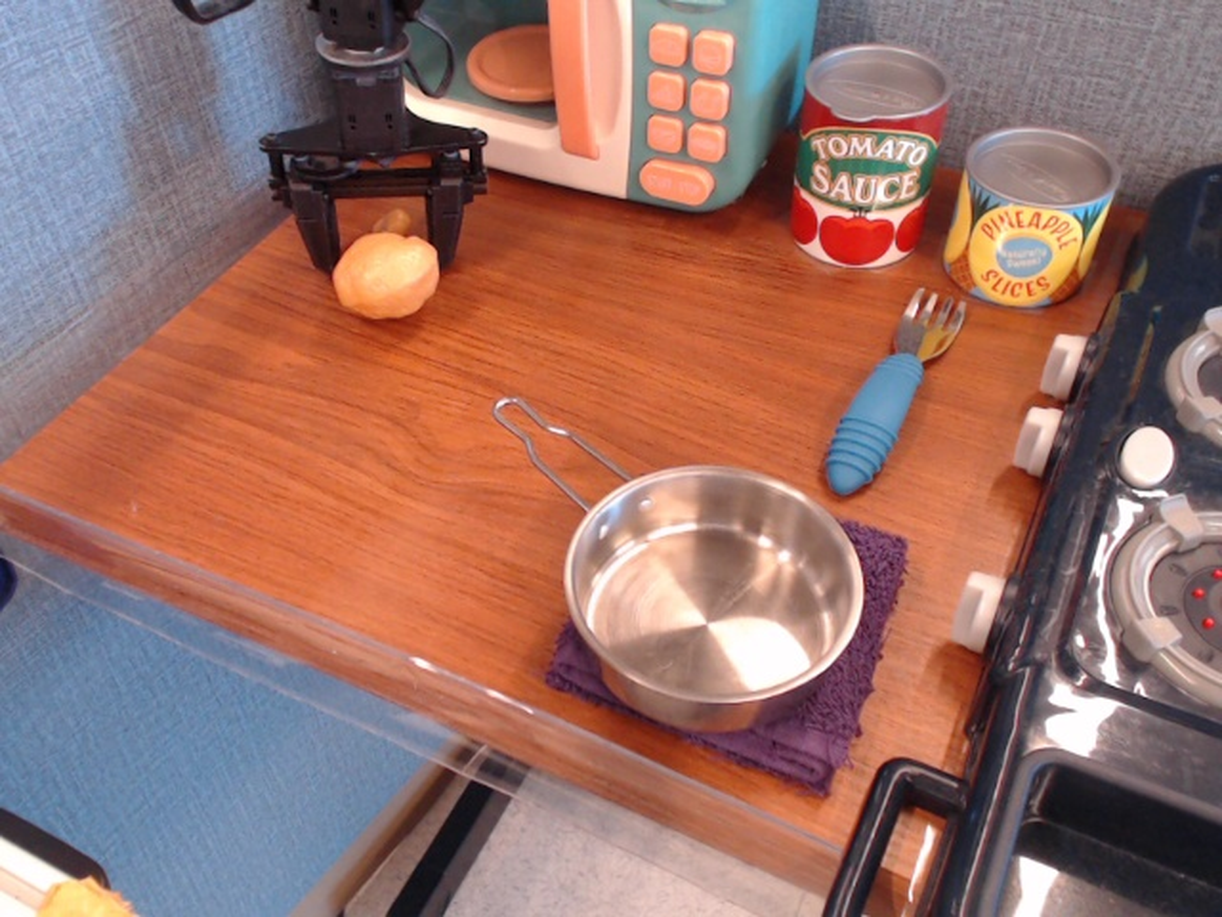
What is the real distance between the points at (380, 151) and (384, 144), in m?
0.004
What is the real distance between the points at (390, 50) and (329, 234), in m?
0.099
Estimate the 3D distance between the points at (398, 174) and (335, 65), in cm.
6.4
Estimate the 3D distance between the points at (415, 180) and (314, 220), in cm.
5.1
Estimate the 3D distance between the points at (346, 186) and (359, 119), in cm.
3.8
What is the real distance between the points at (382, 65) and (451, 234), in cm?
8.8
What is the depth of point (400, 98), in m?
0.514
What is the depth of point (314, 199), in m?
0.535
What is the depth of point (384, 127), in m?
0.520
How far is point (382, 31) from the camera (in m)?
0.490
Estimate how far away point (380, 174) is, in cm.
54.5
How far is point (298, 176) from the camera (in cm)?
53.3
